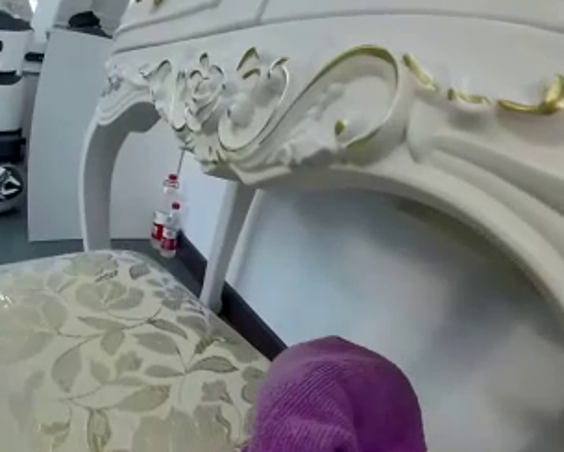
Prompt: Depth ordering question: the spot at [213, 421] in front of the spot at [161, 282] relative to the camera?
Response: Yes.

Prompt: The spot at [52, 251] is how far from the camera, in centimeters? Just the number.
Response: 91.4

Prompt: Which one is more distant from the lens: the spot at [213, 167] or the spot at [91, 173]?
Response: spot at [91, 173]

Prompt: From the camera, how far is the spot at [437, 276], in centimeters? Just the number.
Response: 43.6

